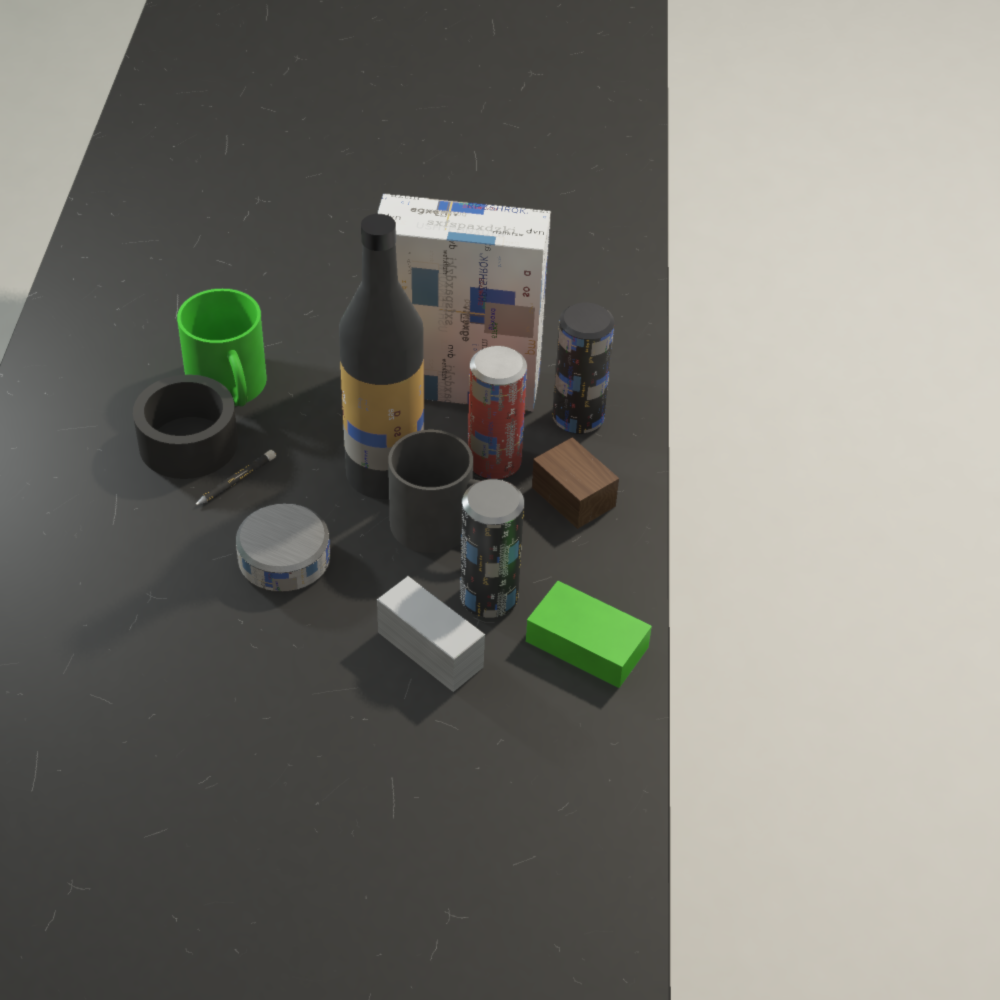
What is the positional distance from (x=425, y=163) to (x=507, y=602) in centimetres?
69.8

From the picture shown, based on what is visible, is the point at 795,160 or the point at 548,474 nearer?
the point at 548,474

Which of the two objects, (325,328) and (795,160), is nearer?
(325,328)

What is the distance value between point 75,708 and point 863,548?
5.016 ft

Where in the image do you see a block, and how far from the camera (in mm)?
(430,633), 1460 mm

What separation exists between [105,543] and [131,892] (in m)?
0.375

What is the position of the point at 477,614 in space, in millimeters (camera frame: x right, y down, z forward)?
(-20, 104, 1529)

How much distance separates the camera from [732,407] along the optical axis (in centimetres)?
286.8

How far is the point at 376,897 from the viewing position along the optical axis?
133.6 centimetres

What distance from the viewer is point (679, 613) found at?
8.378 feet

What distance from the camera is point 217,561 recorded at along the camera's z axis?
157.1cm

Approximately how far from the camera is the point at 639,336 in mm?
1807

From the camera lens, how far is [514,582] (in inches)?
59.44

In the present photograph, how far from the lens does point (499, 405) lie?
157.6 centimetres

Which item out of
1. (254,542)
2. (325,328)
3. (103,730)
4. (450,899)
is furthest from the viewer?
(325,328)

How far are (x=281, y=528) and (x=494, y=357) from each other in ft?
0.831

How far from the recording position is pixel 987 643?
2.533 m

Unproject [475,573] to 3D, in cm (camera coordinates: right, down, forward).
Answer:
(-2.2, 6.5, 149.0)
